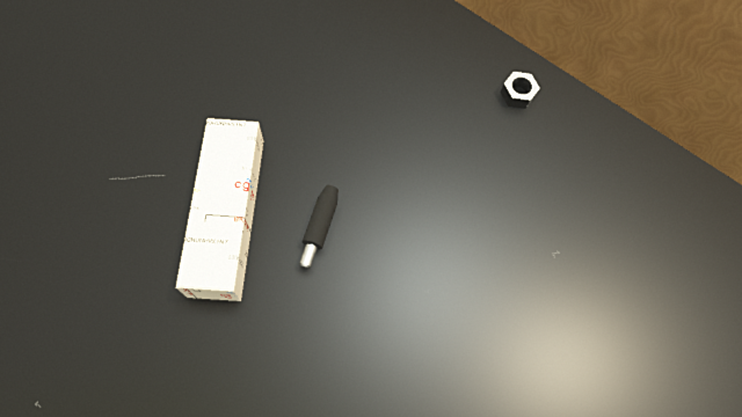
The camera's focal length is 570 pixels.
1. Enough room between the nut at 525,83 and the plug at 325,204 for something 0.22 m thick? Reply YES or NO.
NO.
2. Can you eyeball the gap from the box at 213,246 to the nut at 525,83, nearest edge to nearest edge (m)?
0.13
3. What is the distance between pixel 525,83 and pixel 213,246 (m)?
0.18
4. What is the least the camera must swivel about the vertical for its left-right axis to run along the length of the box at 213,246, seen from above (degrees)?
87
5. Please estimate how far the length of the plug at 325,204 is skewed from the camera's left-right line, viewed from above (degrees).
74
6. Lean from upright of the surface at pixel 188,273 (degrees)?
90
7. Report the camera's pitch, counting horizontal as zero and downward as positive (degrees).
68
